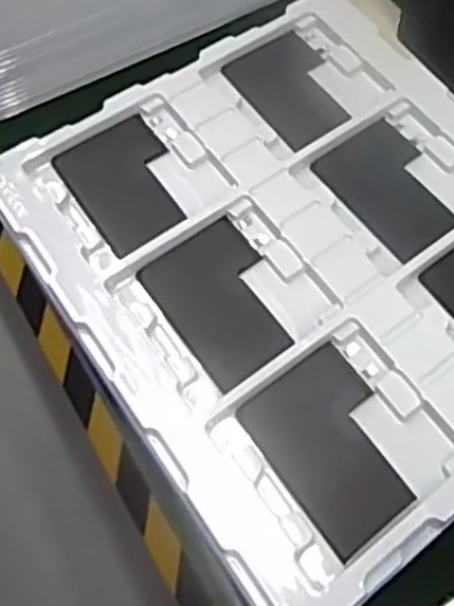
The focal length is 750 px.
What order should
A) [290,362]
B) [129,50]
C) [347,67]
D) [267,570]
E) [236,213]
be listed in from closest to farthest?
[267,570] → [290,362] → [236,213] → [347,67] → [129,50]

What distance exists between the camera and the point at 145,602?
3.999 ft

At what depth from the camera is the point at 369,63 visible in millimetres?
492

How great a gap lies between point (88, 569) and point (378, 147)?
3.166 feet

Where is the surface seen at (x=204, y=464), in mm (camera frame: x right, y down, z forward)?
(-10, 77, 385)

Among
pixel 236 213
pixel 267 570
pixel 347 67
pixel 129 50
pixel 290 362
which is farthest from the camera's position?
pixel 129 50

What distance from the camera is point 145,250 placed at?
1.444ft

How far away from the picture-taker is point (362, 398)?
0.401 meters

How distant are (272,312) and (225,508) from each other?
10.4 centimetres

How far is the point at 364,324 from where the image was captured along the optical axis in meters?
0.408

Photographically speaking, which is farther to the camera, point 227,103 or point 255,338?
point 227,103

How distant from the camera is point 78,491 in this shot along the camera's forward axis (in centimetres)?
125.8

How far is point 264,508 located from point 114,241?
0.556 feet

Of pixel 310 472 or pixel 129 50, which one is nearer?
pixel 310 472

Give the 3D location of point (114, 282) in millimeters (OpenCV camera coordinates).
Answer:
(-62, -13, 432)

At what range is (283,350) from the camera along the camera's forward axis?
408mm

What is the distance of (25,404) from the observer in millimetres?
1272

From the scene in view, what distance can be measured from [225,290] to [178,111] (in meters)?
0.131

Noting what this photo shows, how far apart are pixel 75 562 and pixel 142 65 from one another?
0.903 metres

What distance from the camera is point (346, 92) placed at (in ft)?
1.579

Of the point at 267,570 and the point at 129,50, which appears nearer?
the point at 267,570

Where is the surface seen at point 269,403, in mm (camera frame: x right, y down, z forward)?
(23, 51, 402)

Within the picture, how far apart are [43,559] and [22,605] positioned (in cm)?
6.5
